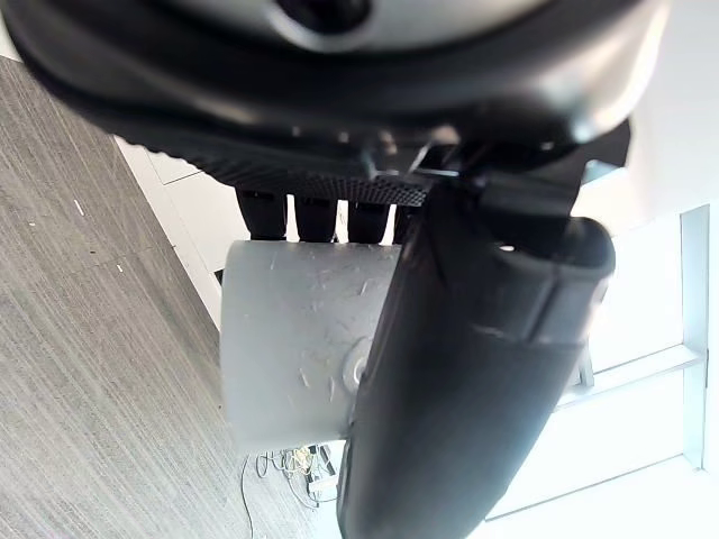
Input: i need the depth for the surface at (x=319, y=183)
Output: About 8.3 centimetres
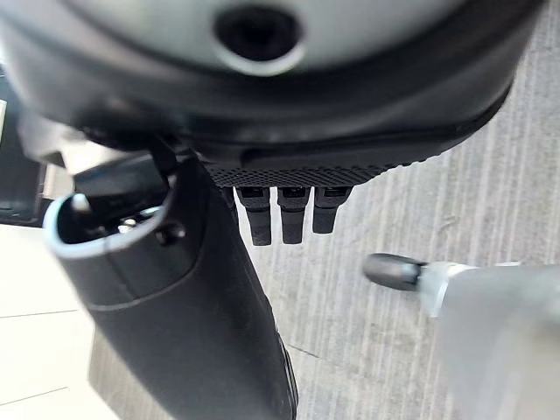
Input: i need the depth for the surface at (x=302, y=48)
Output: About 4.7 centimetres
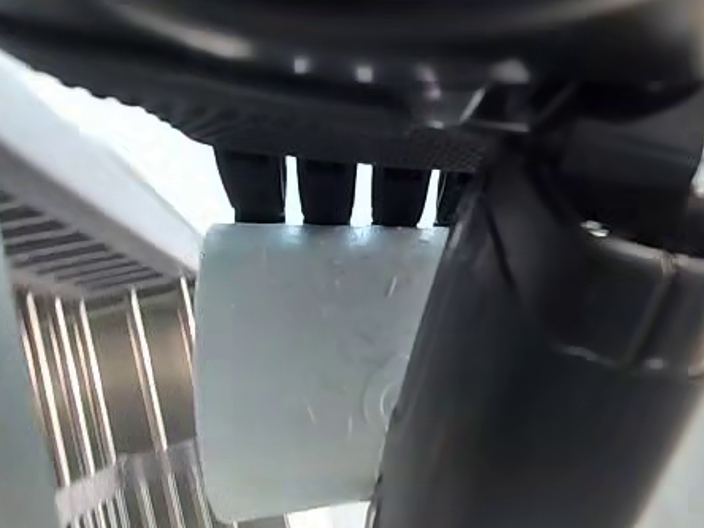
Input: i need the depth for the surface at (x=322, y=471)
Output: About 10.5 centimetres
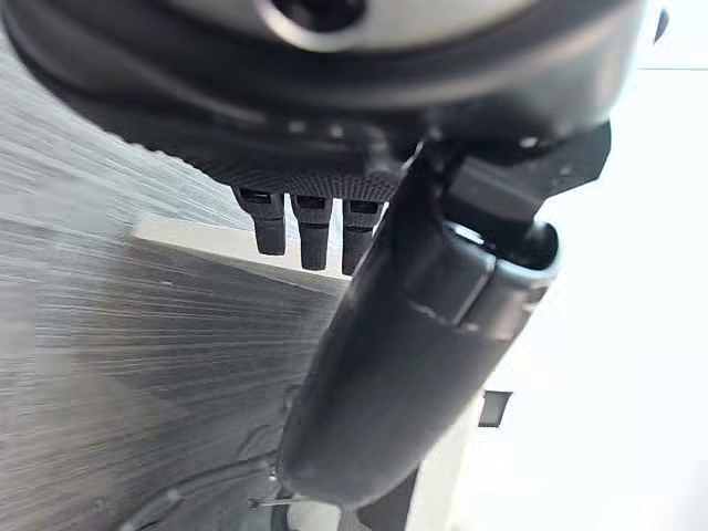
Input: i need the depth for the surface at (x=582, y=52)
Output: About 3.8 centimetres
